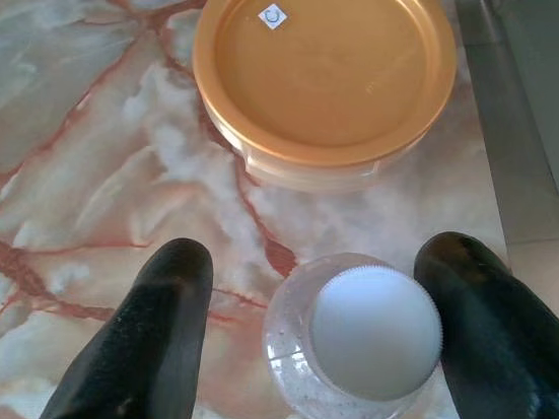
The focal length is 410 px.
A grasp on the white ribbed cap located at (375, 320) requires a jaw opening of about 2.6 cm.
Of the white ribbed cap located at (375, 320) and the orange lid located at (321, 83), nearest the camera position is the white ribbed cap.
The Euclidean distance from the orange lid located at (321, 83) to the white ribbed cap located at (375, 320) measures 15.4 cm.
